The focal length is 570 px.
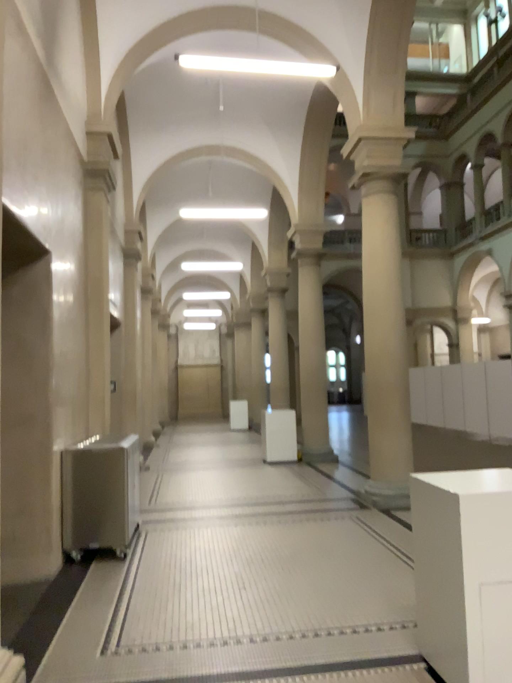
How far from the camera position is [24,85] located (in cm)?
334

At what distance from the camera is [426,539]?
2945 mm

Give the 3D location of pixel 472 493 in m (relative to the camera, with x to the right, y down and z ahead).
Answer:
(1.02, 0.73, 2.71)

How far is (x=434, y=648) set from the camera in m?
2.89

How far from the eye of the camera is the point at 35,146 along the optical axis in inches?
154

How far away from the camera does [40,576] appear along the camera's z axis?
14.1ft

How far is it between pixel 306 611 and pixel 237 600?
1.72 ft

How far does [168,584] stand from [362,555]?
1673 millimetres

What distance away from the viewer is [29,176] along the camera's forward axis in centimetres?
396

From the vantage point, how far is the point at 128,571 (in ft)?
15.5

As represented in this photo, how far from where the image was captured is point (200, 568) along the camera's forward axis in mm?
4719

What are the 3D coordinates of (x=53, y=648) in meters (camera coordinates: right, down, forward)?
(-1.20, 1.81, 3.36)

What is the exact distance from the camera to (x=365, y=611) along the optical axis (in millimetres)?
3760

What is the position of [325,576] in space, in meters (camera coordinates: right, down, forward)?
(0.53, 1.83, 4.42)
